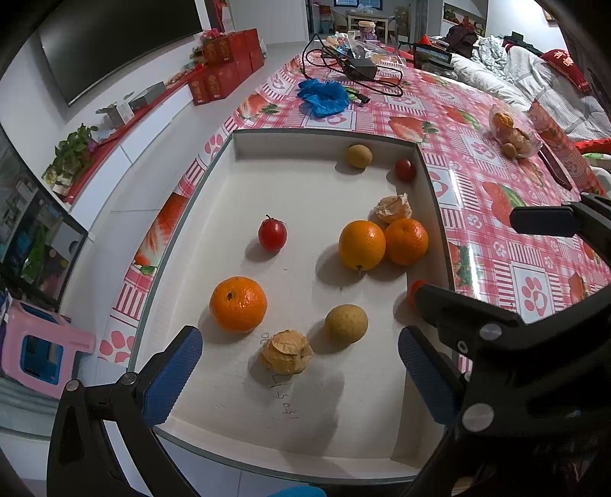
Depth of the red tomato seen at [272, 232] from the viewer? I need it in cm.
17.4 centimetres
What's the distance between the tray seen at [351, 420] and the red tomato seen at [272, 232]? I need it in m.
0.145 metres
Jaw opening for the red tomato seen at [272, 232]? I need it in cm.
2.3 centimetres
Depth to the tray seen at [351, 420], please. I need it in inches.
4.9 inches
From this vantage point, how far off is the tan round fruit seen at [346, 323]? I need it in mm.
135 millimetres
